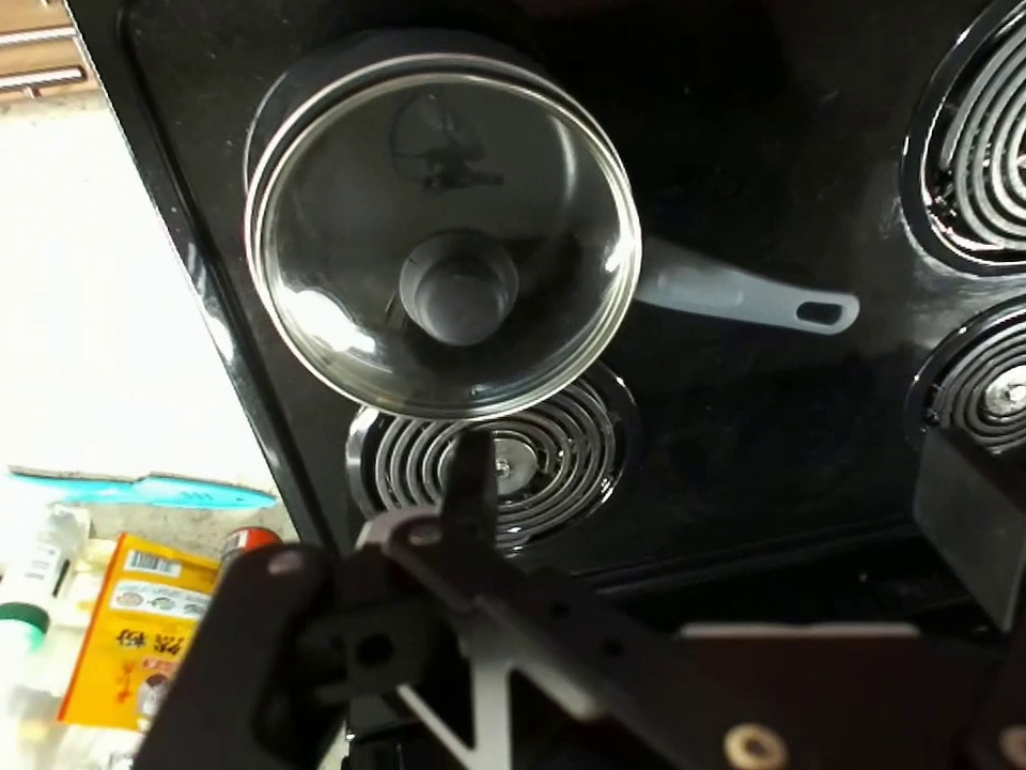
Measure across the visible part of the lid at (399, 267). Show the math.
Physical span ≈ 19.1 cm
Opposite edges: (278, 325), (619, 164)
Span in the image = sqrt((619 - 278)^2 + (325 - 164)^2) = 377 px
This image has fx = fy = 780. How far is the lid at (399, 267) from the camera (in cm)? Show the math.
Depth = focal length * physical span / span in the image = 780 * 19.1 / 377 = 39.5 cm
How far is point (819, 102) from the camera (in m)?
0.494
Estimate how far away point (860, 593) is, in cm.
75.5
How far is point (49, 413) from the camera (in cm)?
57.8
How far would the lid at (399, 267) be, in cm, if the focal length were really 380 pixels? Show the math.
Depth = focal length * physical span / span in the image = 380 * 19.1 / 377 = 19.3 cm
